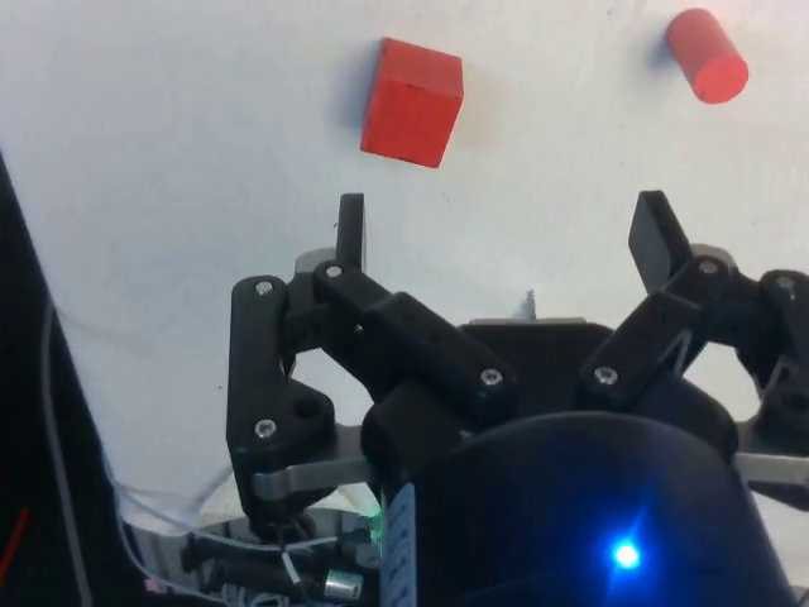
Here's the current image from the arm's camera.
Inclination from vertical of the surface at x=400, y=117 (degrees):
88°
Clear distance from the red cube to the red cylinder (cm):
12 cm
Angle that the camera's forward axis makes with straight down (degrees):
42°
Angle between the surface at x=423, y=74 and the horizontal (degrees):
89°
